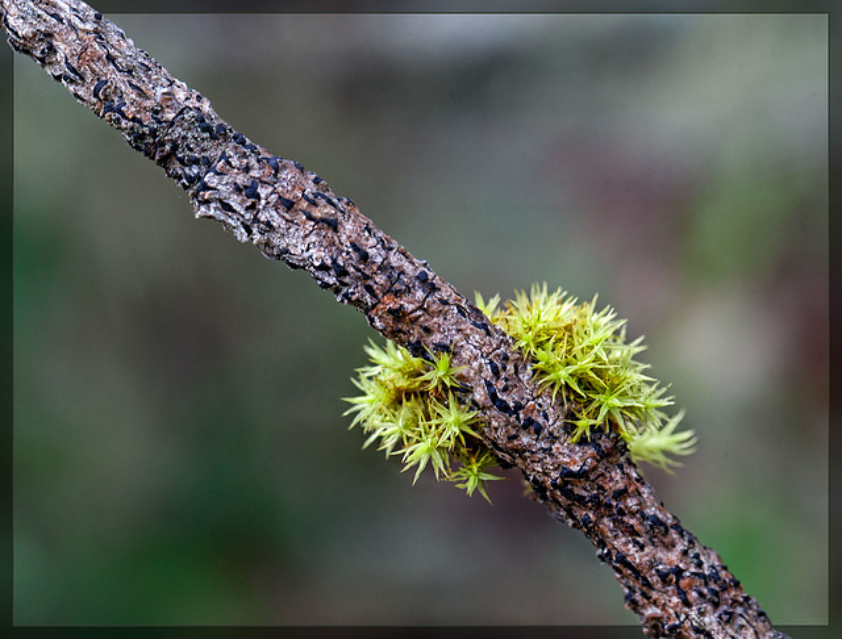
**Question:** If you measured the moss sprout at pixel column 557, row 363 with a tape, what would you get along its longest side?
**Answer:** 2.5 centimeters

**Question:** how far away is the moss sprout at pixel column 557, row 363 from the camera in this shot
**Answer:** 5.4 centimeters

